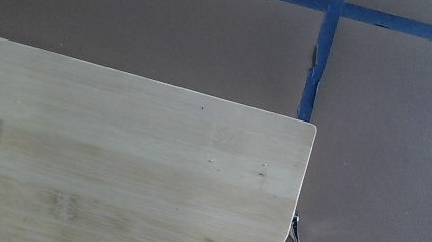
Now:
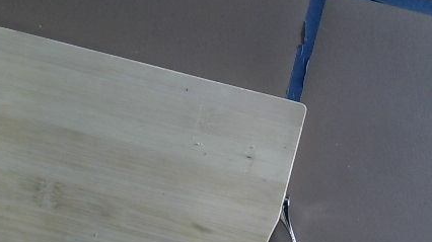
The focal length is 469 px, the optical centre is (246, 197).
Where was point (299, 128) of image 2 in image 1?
[310, 147]
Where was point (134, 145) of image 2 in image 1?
[149, 160]
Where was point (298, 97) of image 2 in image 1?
[309, 117]
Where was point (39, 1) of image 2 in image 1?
[60, 20]
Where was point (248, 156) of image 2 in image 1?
[260, 173]
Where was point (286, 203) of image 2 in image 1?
[295, 219]
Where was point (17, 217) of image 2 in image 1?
[34, 228]
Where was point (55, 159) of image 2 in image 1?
[72, 172]
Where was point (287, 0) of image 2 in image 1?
[300, 25]
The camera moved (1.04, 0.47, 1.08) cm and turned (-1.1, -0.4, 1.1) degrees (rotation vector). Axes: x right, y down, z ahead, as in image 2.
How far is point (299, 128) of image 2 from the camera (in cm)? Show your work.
In image 1: (310, 147)
Lens distortion: small
Corrected for the turn = (310, 147) rotated by (1.1, 0.4, -1.1) degrees = (312, 137)
Shift in x = 312 - 299 = 13 px
Pixels from centre = 312 - 246 = 66 px
Depth = (focal length · move right - pixels from centre · move ahead) / shift = (469 · 1.04 - 66 · 1.08) / 13 = (487.76 - 71.28) / 13 = 416.48 / 13 = 32.0 cm
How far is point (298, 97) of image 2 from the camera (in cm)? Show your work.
In image 1: (309, 117)
Lens distortion: small
Corrected for the turn = (309, 117) rotated by (1.1, 0.4, -1.1) degrees = (311, 106)
Shift in x = 311 - 298 = 13 px
Pixels from centre = 311 - 246 = 65 px
Depth = (focal length · move right - pixels from centre · move ahead) / shift = (469 · 1.04 - 65 · 1.08) / 13 = (487.76 - 70.2) / 13 = 417.56 / 13 = 32.1 cm
